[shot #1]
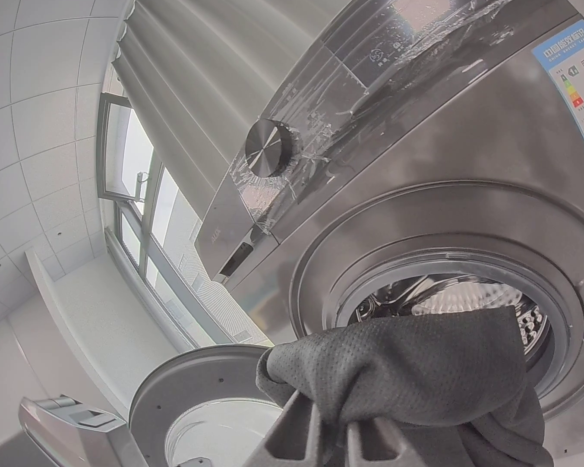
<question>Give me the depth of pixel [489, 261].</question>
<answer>It's roughly 14.8 centimetres from the lens.</answer>
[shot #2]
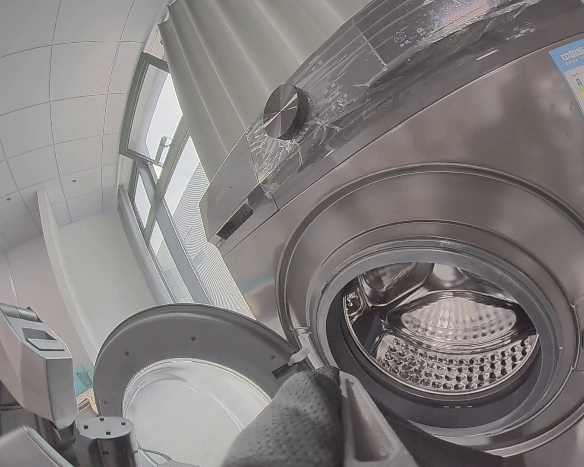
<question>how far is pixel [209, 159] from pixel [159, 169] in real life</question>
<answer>Looks like 157.8 centimetres.</answer>
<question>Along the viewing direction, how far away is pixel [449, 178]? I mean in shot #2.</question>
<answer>Estimated at 15.2 centimetres.</answer>
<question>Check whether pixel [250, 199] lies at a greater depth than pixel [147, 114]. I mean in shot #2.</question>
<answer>No.</answer>
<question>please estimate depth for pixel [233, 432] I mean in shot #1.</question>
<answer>Around 27.0 centimetres.</answer>
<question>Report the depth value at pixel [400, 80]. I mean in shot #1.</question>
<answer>Somewhere near 13.4 centimetres.</answer>
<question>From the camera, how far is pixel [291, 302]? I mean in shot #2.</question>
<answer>I'd estimate 34.2 centimetres.</answer>
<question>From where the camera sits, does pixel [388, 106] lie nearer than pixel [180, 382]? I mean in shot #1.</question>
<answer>Yes.</answer>
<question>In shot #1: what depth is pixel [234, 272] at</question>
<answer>Maybe 37.4 centimetres.</answer>
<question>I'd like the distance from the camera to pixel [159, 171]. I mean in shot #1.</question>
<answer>Approximately 184.8 centimetres.</answer>
